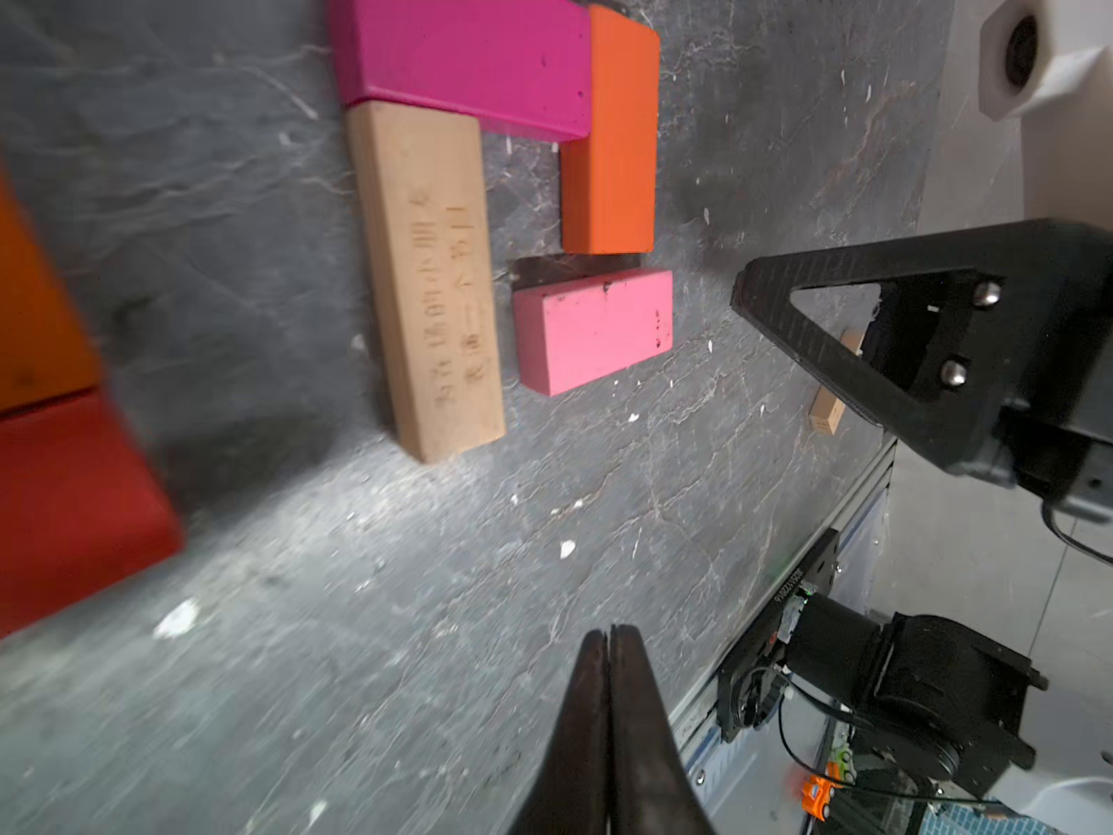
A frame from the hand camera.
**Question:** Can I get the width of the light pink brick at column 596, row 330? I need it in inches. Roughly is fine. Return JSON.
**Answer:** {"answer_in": 1}

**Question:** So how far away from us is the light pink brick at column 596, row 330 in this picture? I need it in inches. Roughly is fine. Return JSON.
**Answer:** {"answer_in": 6}

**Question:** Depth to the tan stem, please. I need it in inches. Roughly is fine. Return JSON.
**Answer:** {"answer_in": 4}

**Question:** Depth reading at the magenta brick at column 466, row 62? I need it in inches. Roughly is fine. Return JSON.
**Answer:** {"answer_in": 4}

